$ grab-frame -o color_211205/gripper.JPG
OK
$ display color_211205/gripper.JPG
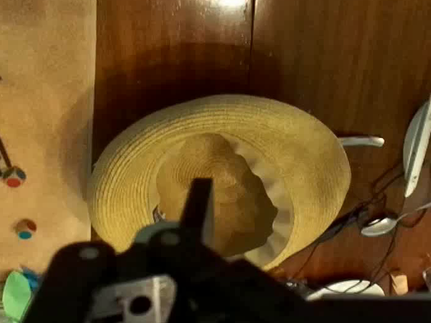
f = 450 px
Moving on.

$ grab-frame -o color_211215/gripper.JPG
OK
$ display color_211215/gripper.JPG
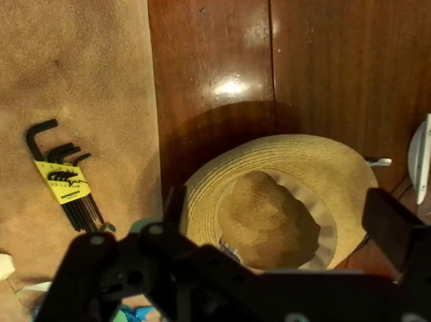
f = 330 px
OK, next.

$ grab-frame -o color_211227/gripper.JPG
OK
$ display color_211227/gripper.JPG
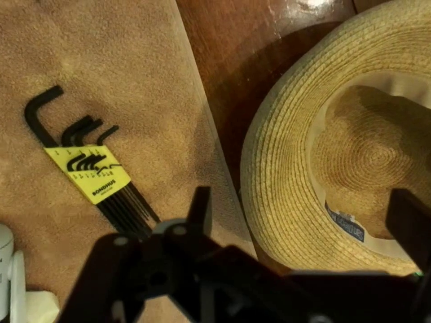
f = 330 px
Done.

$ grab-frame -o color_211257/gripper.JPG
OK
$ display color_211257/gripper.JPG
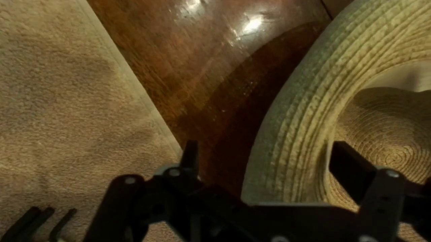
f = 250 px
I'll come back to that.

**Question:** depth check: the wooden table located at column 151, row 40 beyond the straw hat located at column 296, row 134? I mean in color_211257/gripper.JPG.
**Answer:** Yes

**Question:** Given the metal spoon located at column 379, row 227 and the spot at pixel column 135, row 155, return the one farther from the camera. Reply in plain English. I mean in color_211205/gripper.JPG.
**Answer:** That would be the metal spoon located at column 379, row 227.

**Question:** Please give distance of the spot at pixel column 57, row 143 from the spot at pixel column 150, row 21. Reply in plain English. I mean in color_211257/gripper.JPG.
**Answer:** ~12.2 cm

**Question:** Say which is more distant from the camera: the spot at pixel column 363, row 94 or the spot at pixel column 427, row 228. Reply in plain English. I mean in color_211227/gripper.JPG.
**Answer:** The spot at pixel column 363, row 94 sits farther back.

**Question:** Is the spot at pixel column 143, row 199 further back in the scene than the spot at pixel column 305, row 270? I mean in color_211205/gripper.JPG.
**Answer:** No

